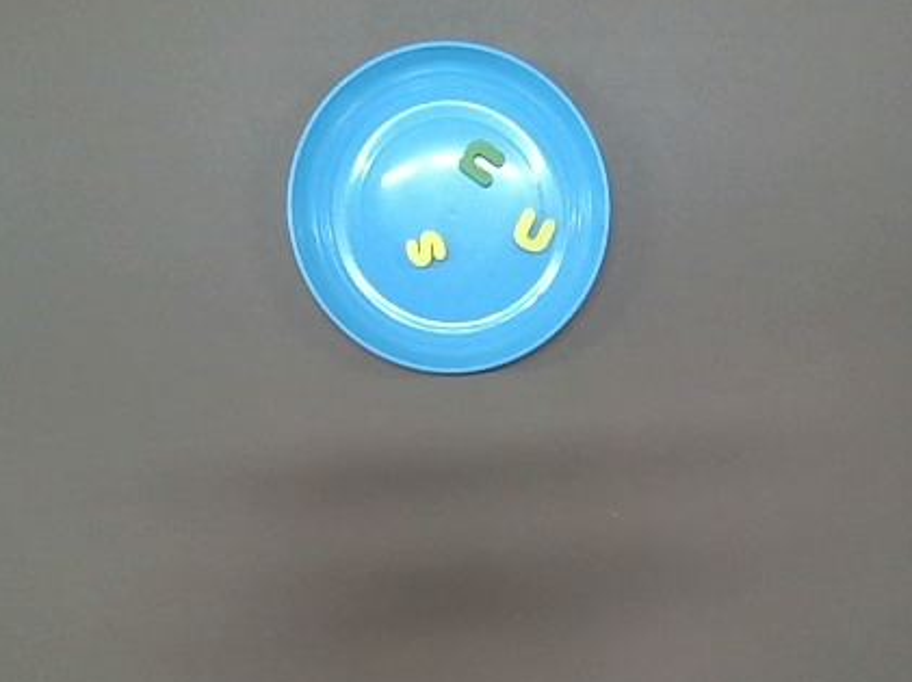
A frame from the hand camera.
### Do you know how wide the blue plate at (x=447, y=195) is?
19.6 centimeters

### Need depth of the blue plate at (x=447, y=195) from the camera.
52.8 centimeters

